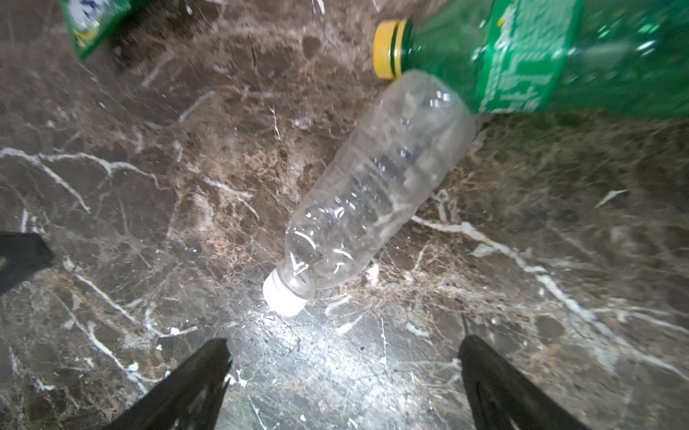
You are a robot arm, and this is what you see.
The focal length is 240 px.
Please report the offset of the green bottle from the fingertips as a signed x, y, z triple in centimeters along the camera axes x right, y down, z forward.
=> (8.1, -11.6, 1.3)
